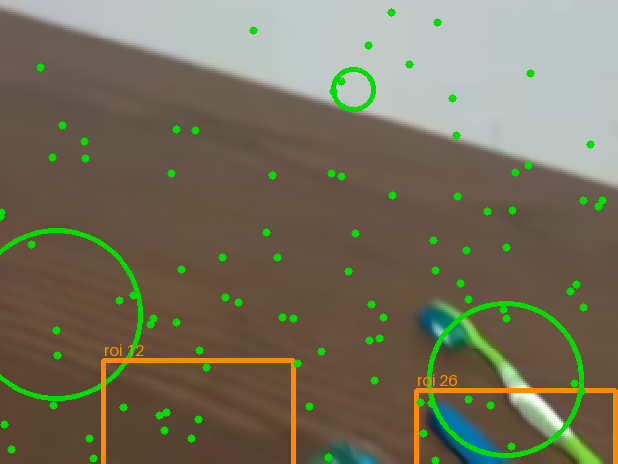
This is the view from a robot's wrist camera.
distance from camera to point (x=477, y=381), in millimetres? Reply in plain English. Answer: That's 369 mm.
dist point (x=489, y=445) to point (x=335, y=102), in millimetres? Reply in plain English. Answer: 379 mm
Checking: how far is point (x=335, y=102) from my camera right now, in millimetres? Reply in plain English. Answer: Roughly 637 mm from the viewpoint.
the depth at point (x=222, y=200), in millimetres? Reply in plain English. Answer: About 487 mm from the camera.
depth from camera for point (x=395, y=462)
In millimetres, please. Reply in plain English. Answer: Estimated at 319 mm.
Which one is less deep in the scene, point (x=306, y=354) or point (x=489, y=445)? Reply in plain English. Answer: Pretty sure it's point (x=489, y=445).
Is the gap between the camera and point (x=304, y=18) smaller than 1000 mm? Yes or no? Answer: yes
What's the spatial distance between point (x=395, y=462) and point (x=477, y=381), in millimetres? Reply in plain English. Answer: About 71 mm.
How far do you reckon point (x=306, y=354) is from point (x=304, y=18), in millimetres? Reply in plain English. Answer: Roughly 325 mm in a straight line.
